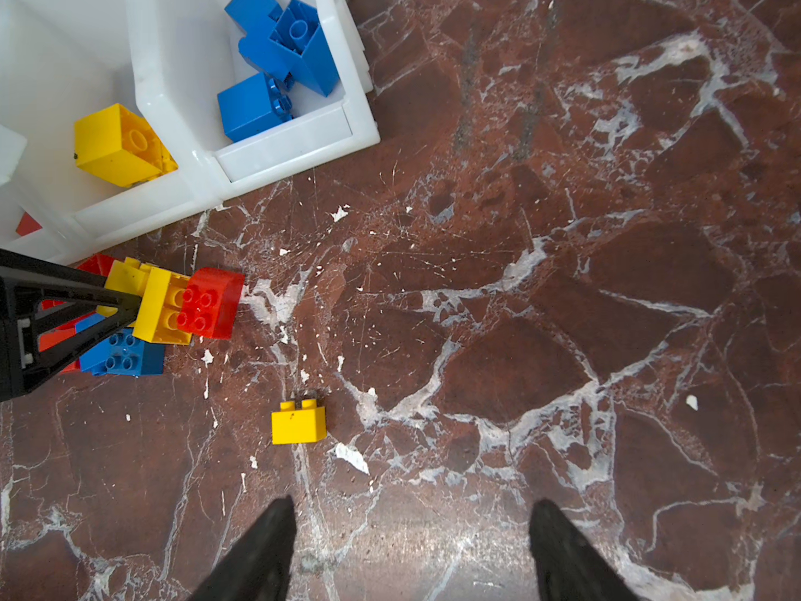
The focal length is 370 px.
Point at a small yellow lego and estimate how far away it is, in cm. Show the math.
Position in the image: (298, 427)
Edge pixels: (271, 423), (325, 420)
Apparent size = √((325 − 271)² + (423 − 420)²) = 54 px
Actual size ≈ 3.6 cm
Depth = focal length × actual size ÷ apparent size = 370 × 3.6 ÷ 54 = 24.7 cm
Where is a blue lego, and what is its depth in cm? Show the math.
Position in the image: (255, 103)
Edge pixels: (222, 118), (283, 92)
Apparent size = √((283 − 222)² + (118 − 92)²) = 66 px
Actual size ≈ 4.6 cm
Depth = focal length × actual size ÷ apparent size = 370 × 4.6 ÷ 66 = 25.8 cm
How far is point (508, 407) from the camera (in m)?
0.23
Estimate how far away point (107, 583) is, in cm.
27.7
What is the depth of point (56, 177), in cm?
26.4
